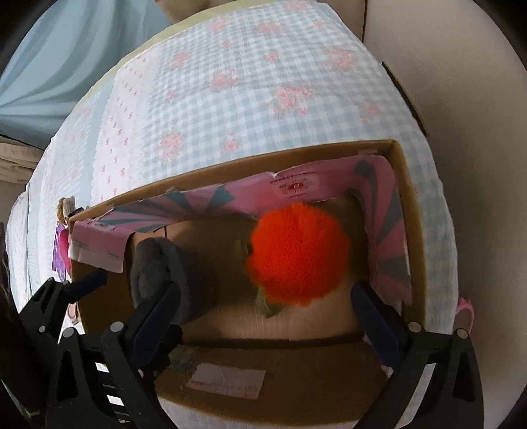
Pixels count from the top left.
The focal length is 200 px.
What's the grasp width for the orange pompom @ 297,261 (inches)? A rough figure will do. 3 in, roughly.
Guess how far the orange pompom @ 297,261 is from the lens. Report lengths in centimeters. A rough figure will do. Its depth is about 13 cm.
